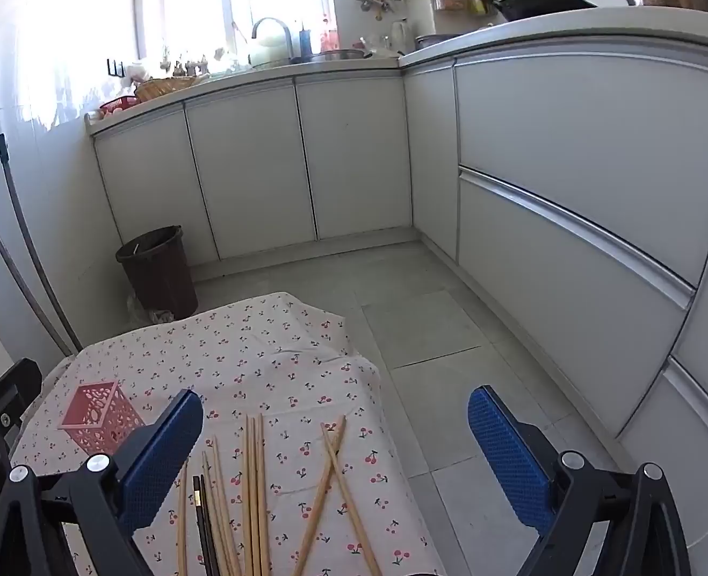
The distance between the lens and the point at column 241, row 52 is 1348mm.
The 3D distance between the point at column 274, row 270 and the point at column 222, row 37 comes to 1333mm.
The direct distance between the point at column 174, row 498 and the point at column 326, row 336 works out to 366mm.
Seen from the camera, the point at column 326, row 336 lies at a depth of 575mm.
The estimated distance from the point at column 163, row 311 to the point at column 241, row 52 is 1374mm.
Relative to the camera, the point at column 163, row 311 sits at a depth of 981mm.
